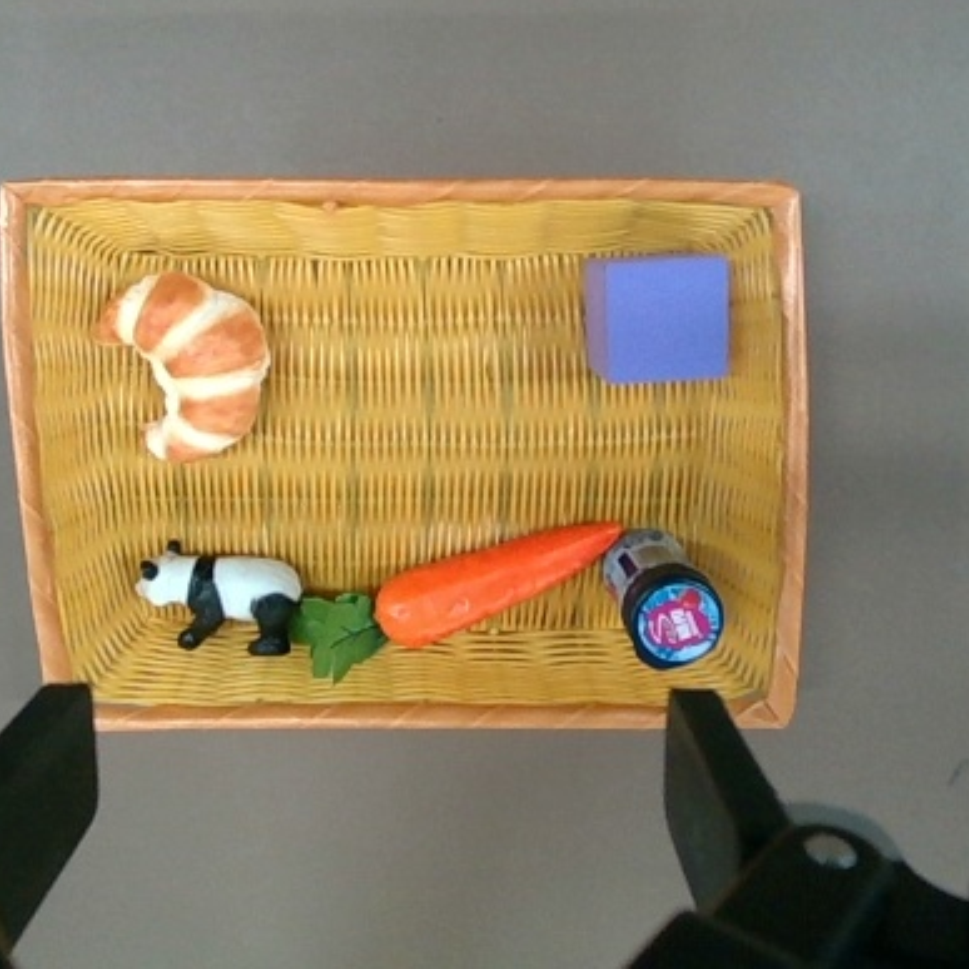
Operator: In tool terms, how much left/right and up/down until the tool tip points at the blue cube? No need to be exact.
Robot: Slide 11 centimeters right and 7 centimeters up.
Operator: Along the gripper's pointing direction, would the blue cube lie beyond a 20 centimeters advance? Reply YES or NO.
Robot: YES
Operator: What left-right and up-down translation of the end effector aligns it with the croissant, leaving depth alone? No need to be exact.
Robot: Go 11 centimeters left and 6 centimeters up.
